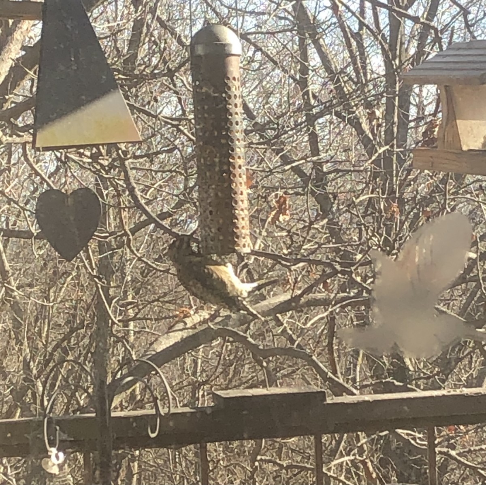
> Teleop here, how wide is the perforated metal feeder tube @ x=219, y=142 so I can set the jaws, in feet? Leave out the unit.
0.2
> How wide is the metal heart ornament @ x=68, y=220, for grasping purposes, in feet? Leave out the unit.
0.3
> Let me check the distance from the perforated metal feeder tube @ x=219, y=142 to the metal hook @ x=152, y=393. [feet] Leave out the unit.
1.4
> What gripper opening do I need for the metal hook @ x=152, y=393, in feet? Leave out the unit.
0.3
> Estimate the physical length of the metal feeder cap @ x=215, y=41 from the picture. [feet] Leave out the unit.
0.2
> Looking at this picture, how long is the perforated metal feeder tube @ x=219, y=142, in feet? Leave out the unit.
1.1
